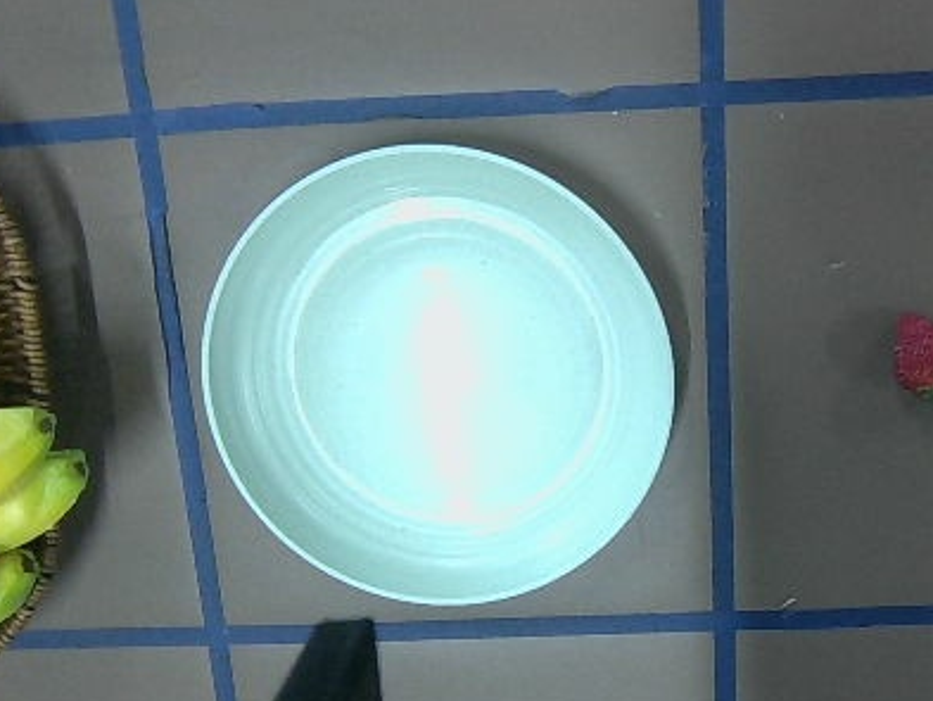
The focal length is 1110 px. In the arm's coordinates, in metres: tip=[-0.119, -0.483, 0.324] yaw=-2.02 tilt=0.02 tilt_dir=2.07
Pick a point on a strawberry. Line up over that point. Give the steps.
Strawberry: pixel (931, 355)
Where the gripper would land: (685, 291)
Offset right in the image ≈ 0.099 m
Offset up in the image ≈ -0.023 m
Image right, in the arm's axes = (cos(yaw), sin(yaw)) = (cos(-2.02), sin(-2.02)) = (-0.434, -0.901)
Image up, in the arm's axes = (-sin(yaw), cos(yaw)) = (0.901, -0.434)
Move = offset right * image right + offset up * image up = 0.099 * (-0.434, -0.901) + (-0.023) * (0.901, -0.434) = (-0.064, -0.079) m
Target = tip + move = (-0.119, -0.483) + (-0.064, -0.079) = (-0.183, -0.562) m
Distance to move = sqrt((-0.064)^2 + (-0.079)^2) = 0.102 m
Lined up already (within 0.02 m)? 0.102 >= 0.02, so no
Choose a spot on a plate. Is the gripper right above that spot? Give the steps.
Plate: pixel (440, 371)
Where the gripper would land: (685, 291)
Offset right in the image ≈ -0.106 m
Offset up in the image ≈ -0.032 m
Image right, in the arm's axes = (cos(yaw), sin(yaw)) = (cos(-2.02), sin(-2.02)) = (-0.434, -0.901)
Image up, in the arm's axes = (-sin(yaw), cos(yaw)) = (0.901, -0.434)
Move = offset right * image right + offset up * image up = -0.106 * (-0.434, -0.901) + (-0.032) * (0.901, -0.434) = (0.017, 0.109) m
Target = tip + move = (-0.119, -0.483) + (0.017, 0.109) = (-0.102, -0.374) m
Distance to move = sqrt(0.017^2 + 0.109^2) = 0.110 m
Lined up (within 0.02 m)? 0.110 >= 0.02, so no
